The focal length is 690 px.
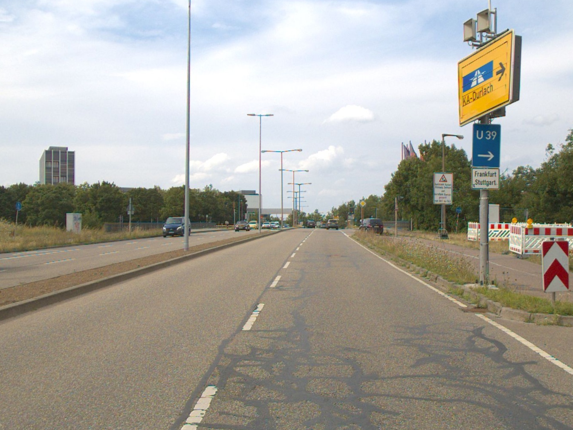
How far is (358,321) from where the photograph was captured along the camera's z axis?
998cm

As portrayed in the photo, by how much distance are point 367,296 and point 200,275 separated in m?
5.93

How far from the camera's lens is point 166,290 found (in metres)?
14.2

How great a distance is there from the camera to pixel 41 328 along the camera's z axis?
30.4 feet

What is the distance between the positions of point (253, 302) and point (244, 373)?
5.50m

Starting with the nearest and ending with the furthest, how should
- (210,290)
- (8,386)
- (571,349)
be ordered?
(8,386) → (571,349) → (210,290)

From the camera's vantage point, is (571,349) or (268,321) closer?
(571,349)

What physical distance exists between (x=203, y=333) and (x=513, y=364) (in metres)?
3.90

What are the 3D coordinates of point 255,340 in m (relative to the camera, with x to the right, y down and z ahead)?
(-0.38, 1.46, 8.45)

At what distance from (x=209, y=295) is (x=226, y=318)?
3.05 metres

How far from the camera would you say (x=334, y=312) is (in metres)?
11.0

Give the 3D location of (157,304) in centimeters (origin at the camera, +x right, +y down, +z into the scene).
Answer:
(-220, 146, 1187)

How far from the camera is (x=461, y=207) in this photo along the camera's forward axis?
70.6 meters

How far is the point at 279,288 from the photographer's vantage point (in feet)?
48.4

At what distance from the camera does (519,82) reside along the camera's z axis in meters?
13.0

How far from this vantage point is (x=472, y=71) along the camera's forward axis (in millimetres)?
14866

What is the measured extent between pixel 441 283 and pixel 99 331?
369 inches

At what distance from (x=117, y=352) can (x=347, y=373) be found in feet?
8.72

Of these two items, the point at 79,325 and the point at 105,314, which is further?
the point at 105,314

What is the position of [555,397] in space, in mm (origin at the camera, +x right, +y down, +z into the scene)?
(2372, 1536, 5974)

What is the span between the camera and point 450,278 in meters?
15.8

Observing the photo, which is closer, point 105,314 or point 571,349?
point 571,349

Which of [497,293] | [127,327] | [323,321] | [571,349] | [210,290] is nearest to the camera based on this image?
[571,349]
